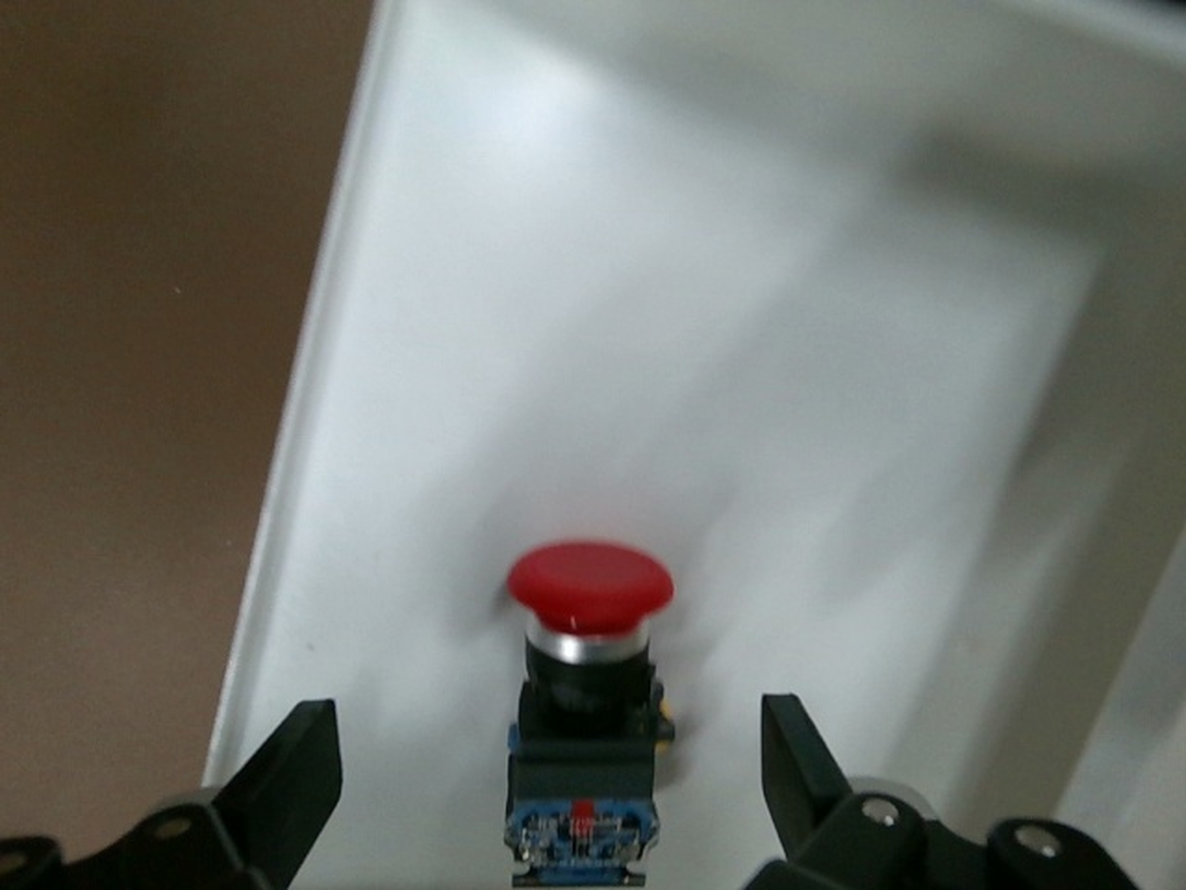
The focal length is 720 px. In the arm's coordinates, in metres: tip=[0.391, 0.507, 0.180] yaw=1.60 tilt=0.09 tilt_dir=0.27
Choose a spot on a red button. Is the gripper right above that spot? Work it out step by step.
Red button: at (586, 588)
Spot straight below the gripper: (556, 604)
Offset right in the image ≈ 0.009 m
Offset up in the image ≈ 0.005 m
Image right, in the arm's axes = (cos(yaw), sin(yaw)) = (cos(1.60), sin(1.60)) = (-0.029, 1.000)
Image up, in the arm's axes = (-sin(yaw), cos(yaw)) = (-1.000, -0.029)
Move = offset right × image right + offset up × image up = 0.009 × (-0.029, 1.000) + 0.005 × (-1.000, -0.029) = (-0.005, 0.009) m
Target = tip + move = (0.391, 0.507) + (-0.005, 0.009) = (0.386, 0.516) m
Length of the move = √((-0.005)² + 0.009²) = 0.010 m
Lined up (within 0.02 m)? 0.010 < 0.02, so yes
